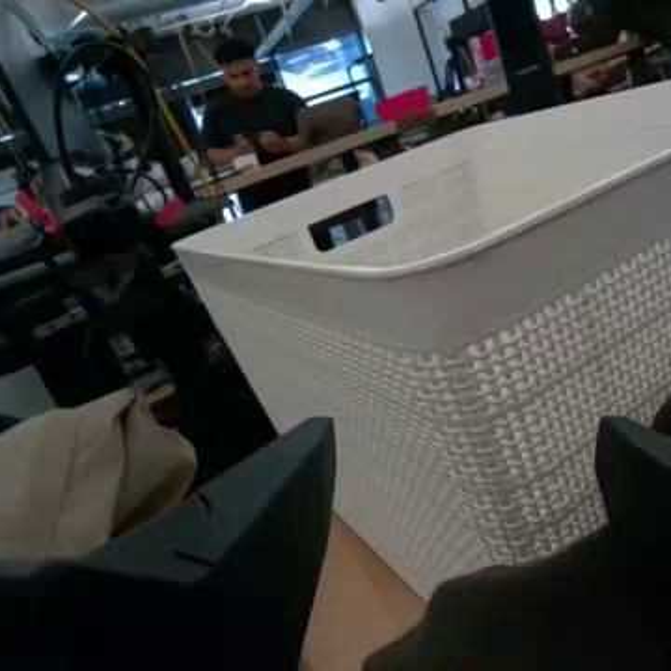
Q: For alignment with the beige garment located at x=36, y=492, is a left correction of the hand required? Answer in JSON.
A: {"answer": true}
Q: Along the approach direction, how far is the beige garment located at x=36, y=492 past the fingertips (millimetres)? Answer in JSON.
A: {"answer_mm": 252}
